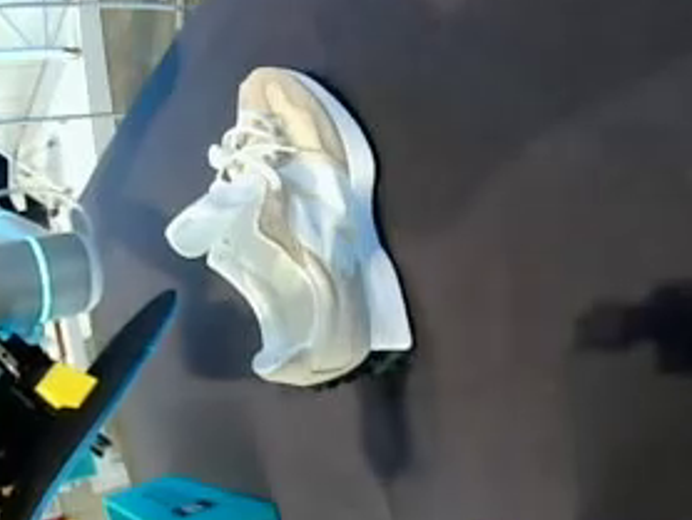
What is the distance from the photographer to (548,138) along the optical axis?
0.32 m

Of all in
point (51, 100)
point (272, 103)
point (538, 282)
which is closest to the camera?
point (538, 282)

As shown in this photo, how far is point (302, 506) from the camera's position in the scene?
1.849 feet

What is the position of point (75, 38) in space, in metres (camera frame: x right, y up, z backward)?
(-1.679, 1.513, -2.895)

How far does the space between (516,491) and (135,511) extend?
57.0 cm

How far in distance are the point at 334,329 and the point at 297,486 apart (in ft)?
0.92

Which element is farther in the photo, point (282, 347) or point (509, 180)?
point (282, 347)

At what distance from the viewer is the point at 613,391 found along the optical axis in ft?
0.98

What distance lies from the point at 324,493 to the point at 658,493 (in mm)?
360

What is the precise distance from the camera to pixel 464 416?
15.35 inches

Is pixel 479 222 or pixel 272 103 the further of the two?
pixel 272 103

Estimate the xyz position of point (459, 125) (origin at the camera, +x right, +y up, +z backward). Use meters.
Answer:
(0.084, 0.099, -0.372)

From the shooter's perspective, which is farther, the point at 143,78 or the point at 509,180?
the point at 143,78

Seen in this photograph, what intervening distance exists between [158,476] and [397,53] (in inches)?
34.67

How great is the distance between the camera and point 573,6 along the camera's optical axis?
0.960 ft

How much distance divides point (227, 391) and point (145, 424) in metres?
0.38

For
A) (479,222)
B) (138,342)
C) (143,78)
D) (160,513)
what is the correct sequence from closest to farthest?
1. (138,342)
2. (479,222)
3. (160,513)
4. (143,78)

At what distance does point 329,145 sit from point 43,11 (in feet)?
11.61

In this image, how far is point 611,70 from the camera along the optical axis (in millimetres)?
283

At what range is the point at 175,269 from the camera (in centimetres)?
74.0

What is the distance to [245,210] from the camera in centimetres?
37.1

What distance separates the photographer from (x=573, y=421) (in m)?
0.32

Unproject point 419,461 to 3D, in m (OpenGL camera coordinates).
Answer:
(0.066, -0.171, -0.427)
